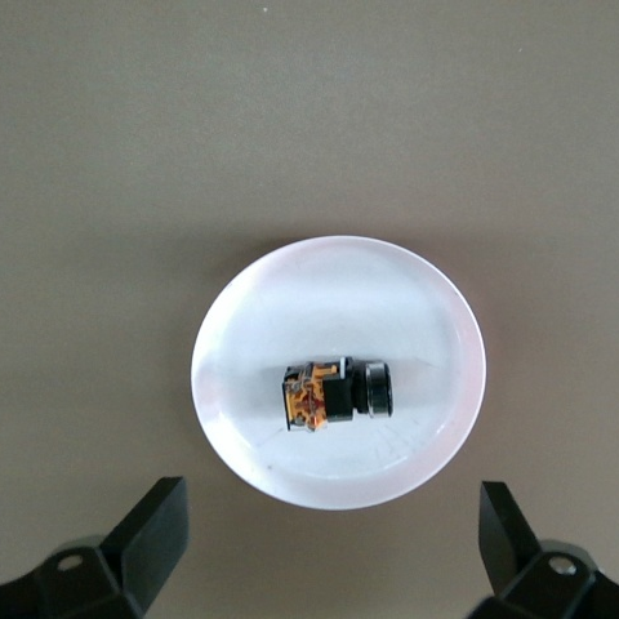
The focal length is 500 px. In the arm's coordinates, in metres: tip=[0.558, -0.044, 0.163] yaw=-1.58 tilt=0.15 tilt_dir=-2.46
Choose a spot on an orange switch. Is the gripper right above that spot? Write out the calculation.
Orange switch: pixel (335, 393)
Where the gripper would land: (326, 345)
Gap right in the picture ≈ 0.004 m
Gap up in the picture ≈ -0.022 m
Picture right, in the arm's axes = (cos(yaw), sin(yaw)) = (cos(-1.58), sin(-1.58)) = (-0.009, -1.000)
Picture up, in the arm's axes = (-sin(yaw), cos(yaw)) = (1.000, -0.009)
Move = gap right × picture right + gap up × picture up = 0.004 × (-0.009, -1.000) + (-0.022) × (1.000, -0.009) = (-0.022, -0.004) m
New position = tip + move = (0.558, -0.044) + (-0.022, -0.004) = (0.536, -0.048) m
Length of the move = √((-0.022)² + (-0.004)²) = 0.022 m
Lined up (within 0.02 m)? 0.022 ≥ 0.02, so no
